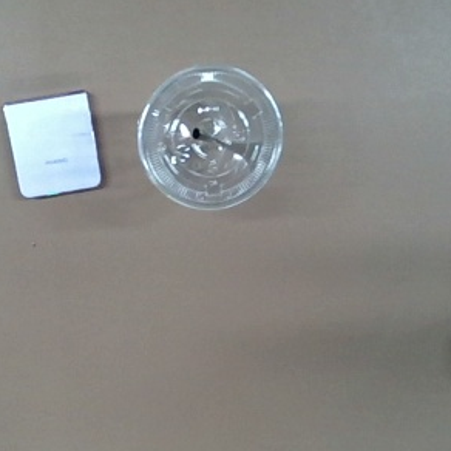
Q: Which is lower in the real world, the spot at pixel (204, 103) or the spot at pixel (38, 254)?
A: the spot at pixel (38, 254)
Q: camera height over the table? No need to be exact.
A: approximately 56cm
